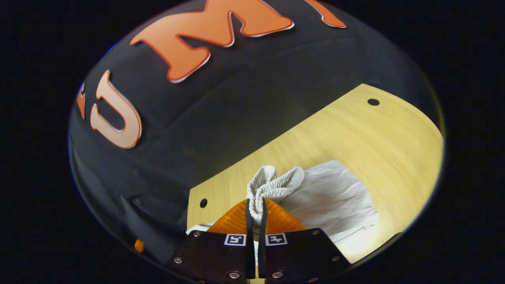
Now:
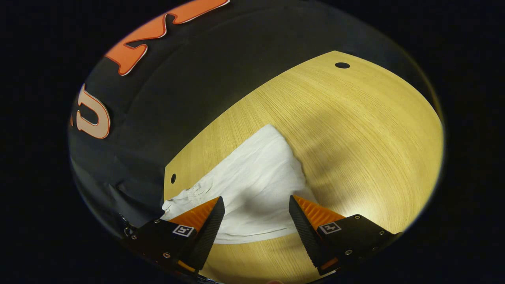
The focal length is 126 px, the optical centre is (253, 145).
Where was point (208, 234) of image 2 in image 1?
on the gripper
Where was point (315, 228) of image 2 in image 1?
on the gripper
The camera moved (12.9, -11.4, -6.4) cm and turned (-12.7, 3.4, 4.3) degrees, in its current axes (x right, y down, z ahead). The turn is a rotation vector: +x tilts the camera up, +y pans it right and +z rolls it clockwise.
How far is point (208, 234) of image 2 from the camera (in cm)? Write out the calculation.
Same point in image 1: it moves with the camera, so can't triangulate
Depth by eye ≈ 7.5 cm
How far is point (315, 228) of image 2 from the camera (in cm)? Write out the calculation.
Same point in image 1: it moves with the camera, so can't triangulate
Depth by eye ≈ 6.9 cm
